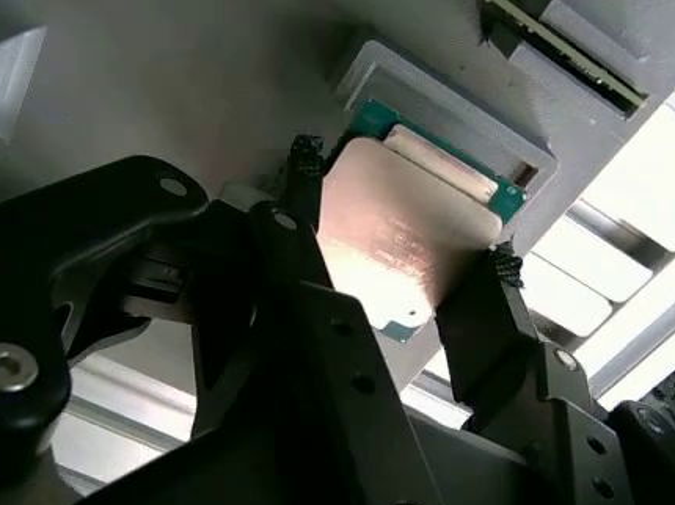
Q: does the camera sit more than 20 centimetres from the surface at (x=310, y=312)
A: no
